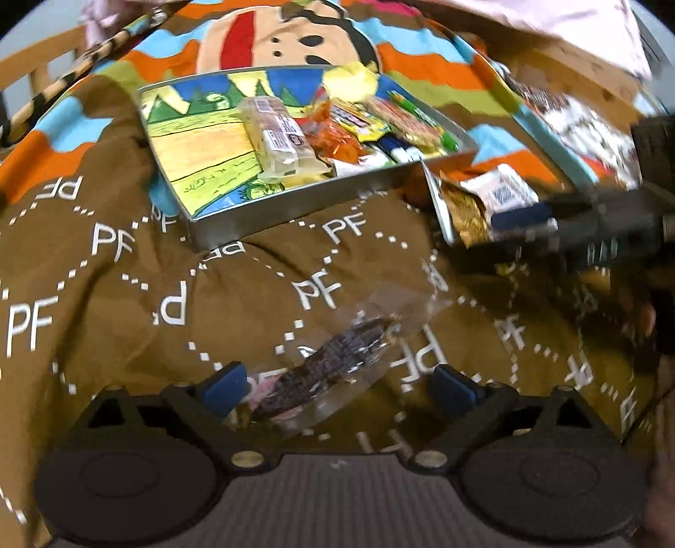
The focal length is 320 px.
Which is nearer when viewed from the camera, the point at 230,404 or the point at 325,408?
the point at 230,404

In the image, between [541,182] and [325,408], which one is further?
[541,182]

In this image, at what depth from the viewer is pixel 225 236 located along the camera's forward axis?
200 mm

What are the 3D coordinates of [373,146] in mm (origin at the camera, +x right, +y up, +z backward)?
(38, 164, -323)

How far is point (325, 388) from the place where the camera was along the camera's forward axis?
14.5 cm

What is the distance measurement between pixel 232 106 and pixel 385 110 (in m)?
0.184

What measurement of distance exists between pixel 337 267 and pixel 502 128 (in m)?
0.391

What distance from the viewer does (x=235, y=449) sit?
0.205ft

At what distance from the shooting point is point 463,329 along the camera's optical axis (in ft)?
0.616

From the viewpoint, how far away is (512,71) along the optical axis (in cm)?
61.9

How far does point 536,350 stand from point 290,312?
0.174 m

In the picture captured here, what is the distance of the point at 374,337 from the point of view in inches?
6.46

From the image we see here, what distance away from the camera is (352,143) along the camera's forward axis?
277 mm

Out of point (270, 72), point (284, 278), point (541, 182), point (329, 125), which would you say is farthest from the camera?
point (270, 72)

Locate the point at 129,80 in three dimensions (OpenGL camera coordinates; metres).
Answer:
(-0.261, 0.265, -0.255)

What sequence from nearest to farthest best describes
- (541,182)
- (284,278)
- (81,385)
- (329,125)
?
1. (81,385)
2. (284,278)
3. (329,125)
4. (541,182)

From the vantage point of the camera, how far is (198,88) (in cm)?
29.2

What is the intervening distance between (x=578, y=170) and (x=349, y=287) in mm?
421

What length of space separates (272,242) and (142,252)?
0.089 meters

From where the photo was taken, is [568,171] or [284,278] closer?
[284,278]

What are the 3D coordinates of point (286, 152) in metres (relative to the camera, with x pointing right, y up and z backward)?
(-0.042, 0.113, -0.233)

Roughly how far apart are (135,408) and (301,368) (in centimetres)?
8.6

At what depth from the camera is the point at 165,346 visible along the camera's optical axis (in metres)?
0.140
